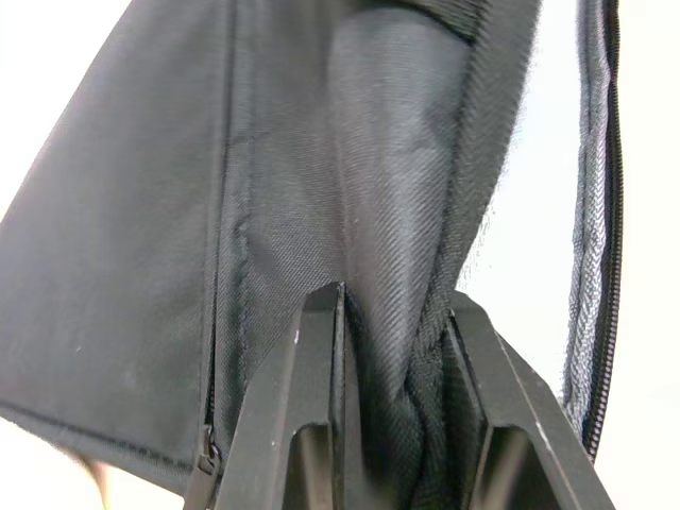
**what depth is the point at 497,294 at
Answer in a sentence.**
The estimated depth of the point at 497,294 from the camera is 9.6 cm.

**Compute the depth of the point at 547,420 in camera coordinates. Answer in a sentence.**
Relative to the camera, the point at 547,420 sits at a depth of 6.0 cm.

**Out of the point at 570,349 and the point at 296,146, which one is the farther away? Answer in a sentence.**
Of the point at 570,349 and the point at 296,146, the one sitting further away is the point at 296,146.

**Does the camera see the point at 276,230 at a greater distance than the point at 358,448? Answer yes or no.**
yes

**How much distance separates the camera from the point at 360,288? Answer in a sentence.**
Looking through the camera, the point at 360,288 is about 7.9 cm away.

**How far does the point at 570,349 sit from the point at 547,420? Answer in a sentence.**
A straight line from the point at 547,420 to the point at 570,349 would be 3.8 cm long.

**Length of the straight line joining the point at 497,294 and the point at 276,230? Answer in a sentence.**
Taking depth into account, the point at 497,294 and the point at 276,230 are 5.9 cm apart.

